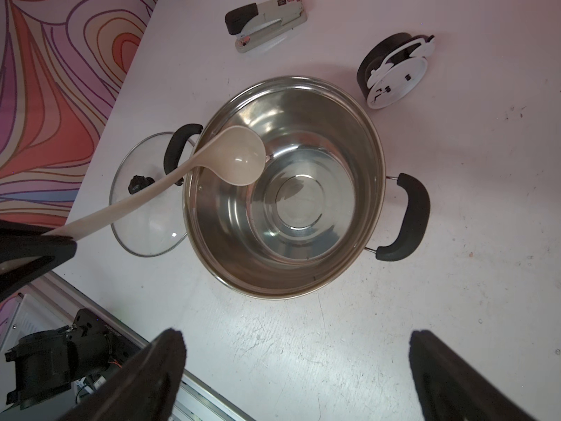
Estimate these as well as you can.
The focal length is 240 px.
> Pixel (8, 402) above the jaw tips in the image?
No.
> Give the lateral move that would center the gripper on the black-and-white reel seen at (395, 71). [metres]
Right 0.12 m.
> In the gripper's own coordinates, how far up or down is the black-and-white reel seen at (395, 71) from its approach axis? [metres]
Up 0.10 m.
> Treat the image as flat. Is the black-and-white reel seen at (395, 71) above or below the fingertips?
Above.
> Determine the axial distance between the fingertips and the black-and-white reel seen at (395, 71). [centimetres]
30 cm.
